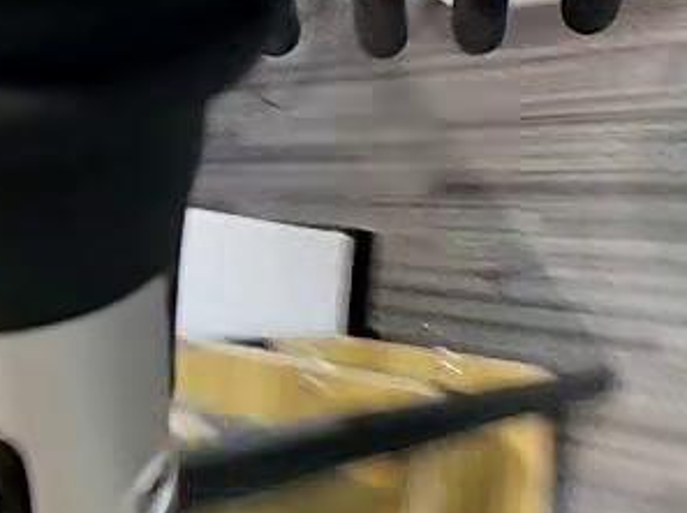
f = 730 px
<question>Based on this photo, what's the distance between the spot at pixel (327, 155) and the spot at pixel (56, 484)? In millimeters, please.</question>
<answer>I get 720 millimeters.</answer>
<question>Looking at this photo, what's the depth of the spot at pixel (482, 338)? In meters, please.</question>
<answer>0.686 meters or so.</answer>
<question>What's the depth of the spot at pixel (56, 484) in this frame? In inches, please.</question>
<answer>That's 3.1 inches.</answer>
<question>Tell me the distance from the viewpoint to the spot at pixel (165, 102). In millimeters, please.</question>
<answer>That's 59 millimeters.</answer>
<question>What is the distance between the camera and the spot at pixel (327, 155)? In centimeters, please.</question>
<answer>Somewhere near 78.6 centimeters.</answer>
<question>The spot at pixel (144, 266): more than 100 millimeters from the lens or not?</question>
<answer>No</answer>
